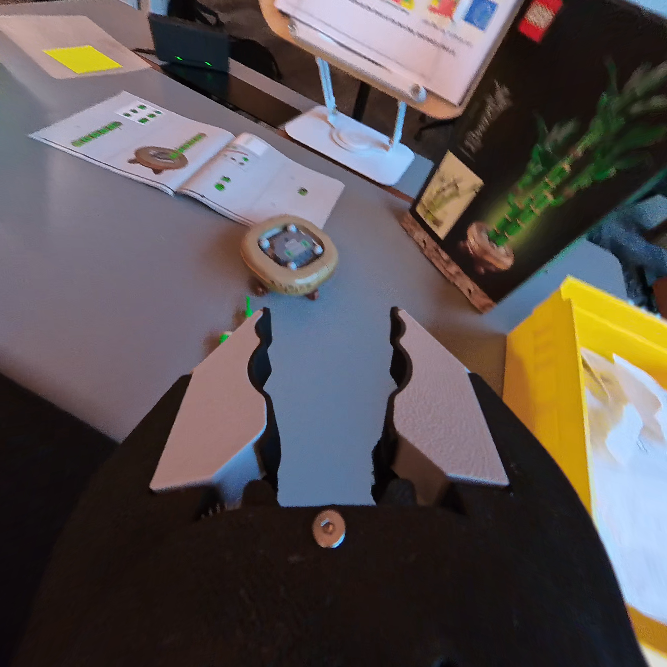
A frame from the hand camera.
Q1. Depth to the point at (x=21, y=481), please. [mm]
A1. approximately 181 mm

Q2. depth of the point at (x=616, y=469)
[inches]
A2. approximately 8.6 in

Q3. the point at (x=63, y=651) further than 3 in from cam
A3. no

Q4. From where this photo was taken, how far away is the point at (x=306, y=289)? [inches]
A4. approximately 11.4 in

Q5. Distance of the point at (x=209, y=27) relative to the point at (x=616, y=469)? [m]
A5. approximately 0.857 m

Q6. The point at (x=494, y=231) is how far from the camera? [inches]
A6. approximately 13.1 in

